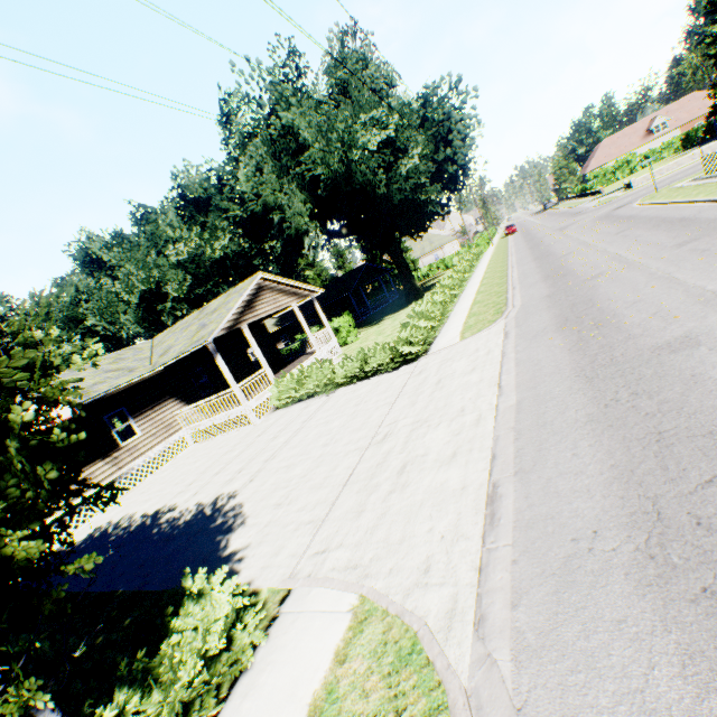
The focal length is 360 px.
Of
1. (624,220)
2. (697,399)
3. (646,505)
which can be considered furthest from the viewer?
(624,220)

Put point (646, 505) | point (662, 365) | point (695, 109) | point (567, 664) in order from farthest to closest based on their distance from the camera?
point (695, 109), point (662, 365), point (646, 505), point (567, 664)

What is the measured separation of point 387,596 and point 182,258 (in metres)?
46.4

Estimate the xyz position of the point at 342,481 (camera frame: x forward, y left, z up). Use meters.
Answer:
(8.00, 0.36, -2.74)

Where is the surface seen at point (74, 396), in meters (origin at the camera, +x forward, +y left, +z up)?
(3.95, 3.13, -0.41)

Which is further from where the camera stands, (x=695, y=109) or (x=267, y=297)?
(x=695, y=109)

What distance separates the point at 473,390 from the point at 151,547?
9.39 m

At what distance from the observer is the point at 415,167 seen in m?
24.7

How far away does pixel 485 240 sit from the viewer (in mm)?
53656

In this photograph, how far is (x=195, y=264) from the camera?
42.2m

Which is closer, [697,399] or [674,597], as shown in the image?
[674,597]

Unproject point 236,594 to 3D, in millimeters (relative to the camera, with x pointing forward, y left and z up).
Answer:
(6047, 2050, -3978)

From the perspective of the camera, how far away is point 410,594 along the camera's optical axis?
4418 mm

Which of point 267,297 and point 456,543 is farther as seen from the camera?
point 267,297

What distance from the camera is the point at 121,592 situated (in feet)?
26.2

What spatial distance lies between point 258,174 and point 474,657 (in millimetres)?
28614

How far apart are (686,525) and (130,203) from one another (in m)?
59.5

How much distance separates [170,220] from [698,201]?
47.9 m

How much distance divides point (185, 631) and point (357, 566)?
2.34m

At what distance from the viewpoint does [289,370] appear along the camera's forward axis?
21.9 metres

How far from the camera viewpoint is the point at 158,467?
18.5m

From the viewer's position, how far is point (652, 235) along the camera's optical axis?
15352 mm

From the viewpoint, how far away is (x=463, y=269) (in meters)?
31.2
